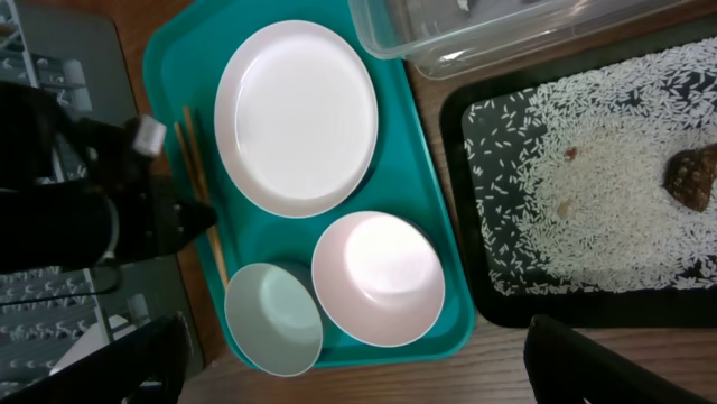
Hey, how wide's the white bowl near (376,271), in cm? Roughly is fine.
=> Just about 12 centimeters.
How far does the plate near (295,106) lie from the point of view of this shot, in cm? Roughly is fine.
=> It's roughly 36 centimeters from the lens.
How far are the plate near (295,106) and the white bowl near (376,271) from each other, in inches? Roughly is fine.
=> It's about 7 inches.
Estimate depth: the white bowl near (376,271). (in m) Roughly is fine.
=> 0.35 meters or so.
